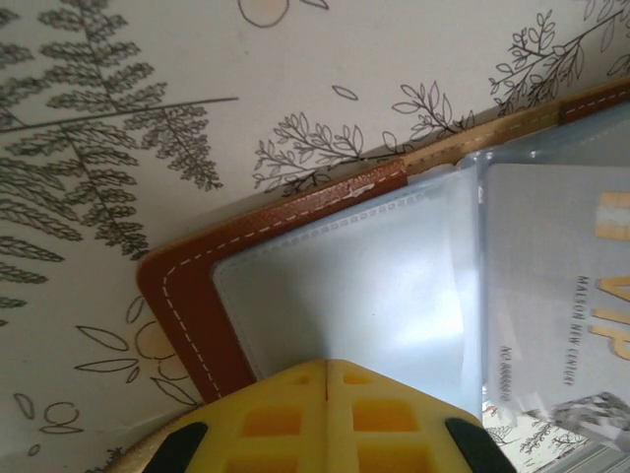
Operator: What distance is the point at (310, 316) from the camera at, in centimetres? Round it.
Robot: Approximately 9 cm
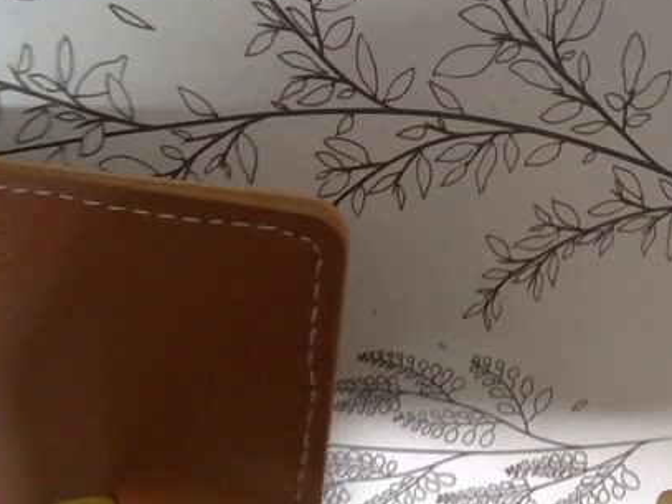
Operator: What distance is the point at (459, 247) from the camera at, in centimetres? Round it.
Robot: Approximately 10 cm
